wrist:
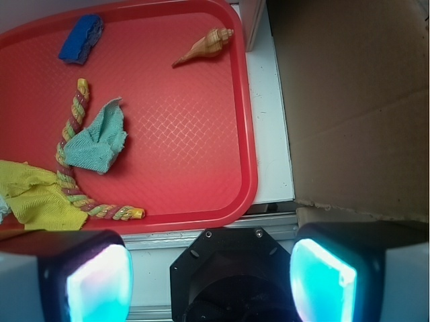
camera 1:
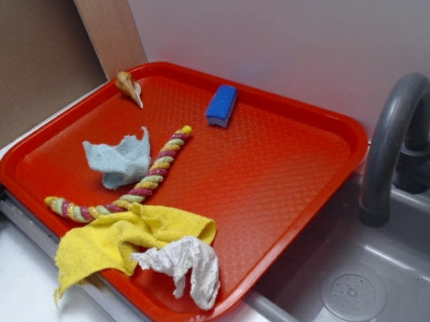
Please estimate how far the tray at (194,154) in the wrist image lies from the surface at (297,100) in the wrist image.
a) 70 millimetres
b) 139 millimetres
b
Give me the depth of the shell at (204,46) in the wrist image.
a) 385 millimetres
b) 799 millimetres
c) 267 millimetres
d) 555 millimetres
c
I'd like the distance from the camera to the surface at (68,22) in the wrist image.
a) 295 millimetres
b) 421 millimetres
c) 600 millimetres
a
